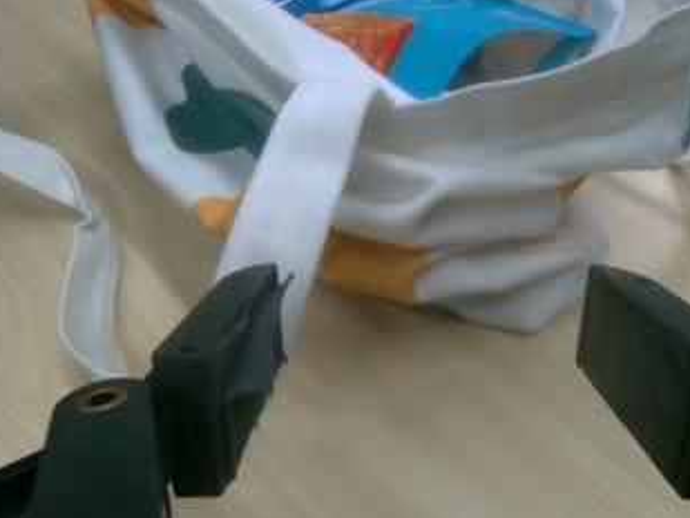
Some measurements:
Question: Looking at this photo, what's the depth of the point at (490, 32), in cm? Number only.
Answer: 17.8

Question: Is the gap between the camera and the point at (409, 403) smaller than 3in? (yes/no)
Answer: No

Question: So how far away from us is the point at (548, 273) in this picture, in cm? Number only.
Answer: 19.5

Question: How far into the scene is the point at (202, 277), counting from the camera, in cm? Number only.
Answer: 24.0

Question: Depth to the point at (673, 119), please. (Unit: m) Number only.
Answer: 0.162

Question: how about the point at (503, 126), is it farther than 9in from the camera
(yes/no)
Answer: No

